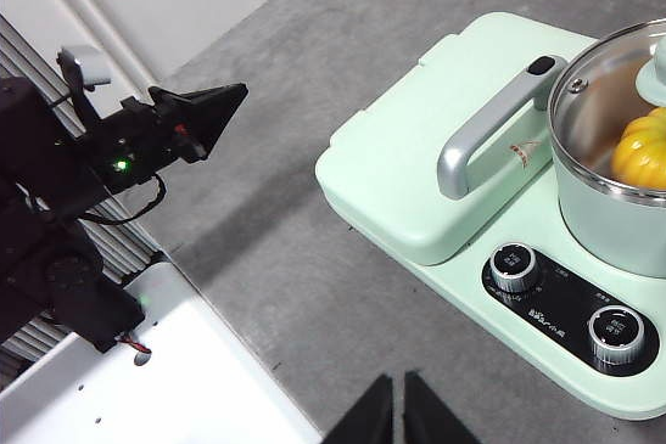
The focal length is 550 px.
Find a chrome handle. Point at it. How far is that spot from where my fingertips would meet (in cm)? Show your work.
Where the fingertips would meet: pixel (400, 392), depth ≈ 12.3 cm
Chrome handle: pixel (533, 83), depth ≈ 41.6 cm
Ahead = object depth − fingertip depth = 41.6 − 12.3 = 29.3 cm
Right of the fingertips ≈ 10.3 cm
Down from the fingertips ≈ -16.4 cm
Straight-line distance = √(ahead² + right² + down²) = √(29.3² + 10.3² + (-16.4)²) = 35.1 cm
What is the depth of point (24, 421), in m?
0.546
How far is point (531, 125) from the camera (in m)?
0.435
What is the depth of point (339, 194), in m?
0.475
